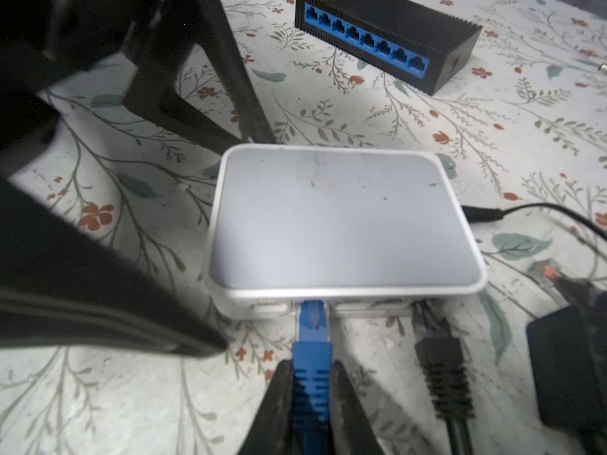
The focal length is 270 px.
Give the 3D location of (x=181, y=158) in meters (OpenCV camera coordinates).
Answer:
(-0.067, -0.036, 0.154)

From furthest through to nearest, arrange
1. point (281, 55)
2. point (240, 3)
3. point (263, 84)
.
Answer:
point (240, 3), point (281, 55), point (263, 84)

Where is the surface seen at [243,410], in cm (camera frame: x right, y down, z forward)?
(-2.0, 5.8, 9.5)

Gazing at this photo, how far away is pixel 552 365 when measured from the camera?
9.5 centimetres

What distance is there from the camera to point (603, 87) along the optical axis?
219 millimetres

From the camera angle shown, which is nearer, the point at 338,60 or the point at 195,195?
the point at 195,195

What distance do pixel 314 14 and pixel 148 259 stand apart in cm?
23.4

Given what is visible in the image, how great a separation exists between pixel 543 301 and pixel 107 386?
0.176 m

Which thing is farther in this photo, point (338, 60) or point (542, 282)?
point (338, 60)

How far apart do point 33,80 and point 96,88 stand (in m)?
0.123

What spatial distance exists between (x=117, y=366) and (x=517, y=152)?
0.234 m

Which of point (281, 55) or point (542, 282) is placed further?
point (281, 55)

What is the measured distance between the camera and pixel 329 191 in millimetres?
115

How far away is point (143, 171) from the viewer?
14.9cm

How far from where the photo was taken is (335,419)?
7.2 cm

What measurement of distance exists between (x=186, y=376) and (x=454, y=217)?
0.117 meters

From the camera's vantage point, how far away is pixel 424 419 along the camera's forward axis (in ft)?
0.313

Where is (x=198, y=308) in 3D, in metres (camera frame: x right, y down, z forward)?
(-0.042, 0.030, 0.112)

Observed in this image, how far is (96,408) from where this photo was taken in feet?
0.310

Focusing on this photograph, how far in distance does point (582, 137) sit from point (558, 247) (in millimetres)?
106

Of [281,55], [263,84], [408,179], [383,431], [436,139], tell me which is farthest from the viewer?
[281,55]

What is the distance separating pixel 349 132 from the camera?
0.174 meters

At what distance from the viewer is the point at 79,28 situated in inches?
2.96
